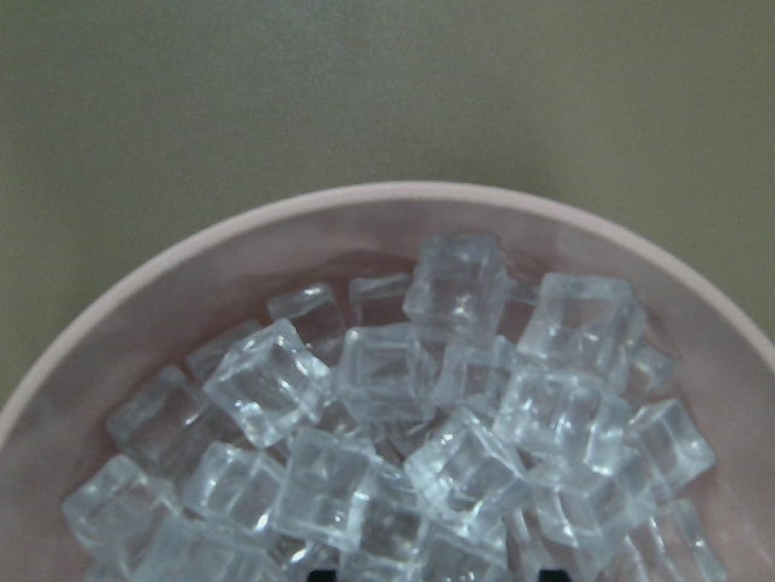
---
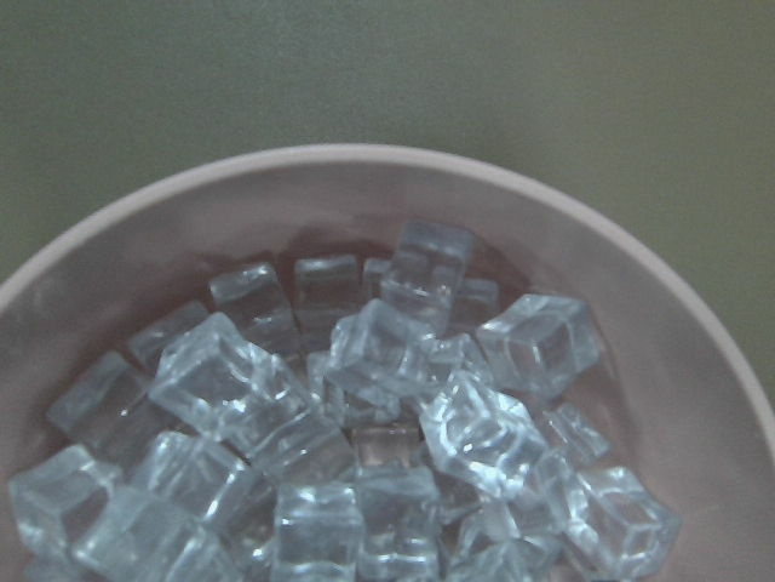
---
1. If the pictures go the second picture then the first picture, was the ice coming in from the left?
No.
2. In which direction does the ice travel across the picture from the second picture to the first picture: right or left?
Left.
